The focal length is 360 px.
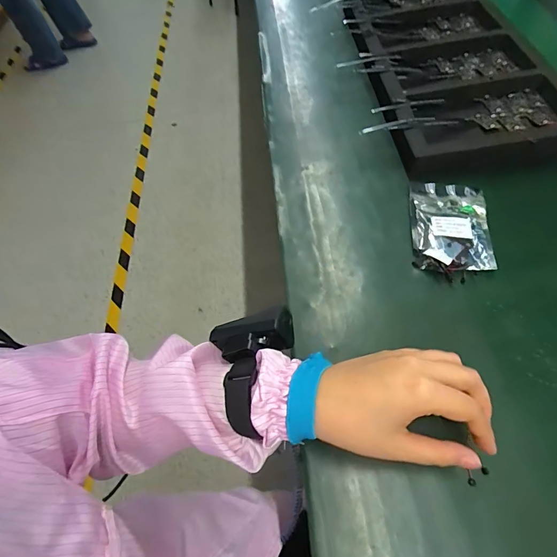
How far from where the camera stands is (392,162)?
488 millimetres

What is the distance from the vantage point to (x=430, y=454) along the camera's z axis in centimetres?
24.1

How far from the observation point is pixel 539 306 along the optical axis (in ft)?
1.124

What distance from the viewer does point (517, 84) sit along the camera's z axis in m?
0.501

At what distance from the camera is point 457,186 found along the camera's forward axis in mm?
428

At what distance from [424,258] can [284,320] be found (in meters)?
0.175

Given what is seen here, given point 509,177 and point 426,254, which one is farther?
point 509,177

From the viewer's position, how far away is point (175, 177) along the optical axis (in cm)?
156.2

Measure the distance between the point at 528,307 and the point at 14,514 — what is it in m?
0.428

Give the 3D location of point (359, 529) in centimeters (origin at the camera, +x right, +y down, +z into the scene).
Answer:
(5.8, 18.1, 25.9)

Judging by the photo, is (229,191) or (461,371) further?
(229,191)

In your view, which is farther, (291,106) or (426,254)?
(291,106)

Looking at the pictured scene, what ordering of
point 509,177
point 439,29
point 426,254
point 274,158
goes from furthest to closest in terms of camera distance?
point 439,29 → point 274,158 → point 509,177 → point 426,254

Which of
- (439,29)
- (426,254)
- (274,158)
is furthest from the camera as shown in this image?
(439,29)

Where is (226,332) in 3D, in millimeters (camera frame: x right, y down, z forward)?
(-45, 47, 312)

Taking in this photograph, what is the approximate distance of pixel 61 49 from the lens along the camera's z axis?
6.022 feet

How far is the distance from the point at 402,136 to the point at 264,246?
0.950 metres

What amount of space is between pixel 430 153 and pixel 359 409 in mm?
333

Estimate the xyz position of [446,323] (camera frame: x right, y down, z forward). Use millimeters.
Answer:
(160, 43, 343)

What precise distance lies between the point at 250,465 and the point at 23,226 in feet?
5.721

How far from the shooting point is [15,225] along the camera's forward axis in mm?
1582

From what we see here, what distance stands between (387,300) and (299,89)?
403 millimetres

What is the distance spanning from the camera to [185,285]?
1.253 meters
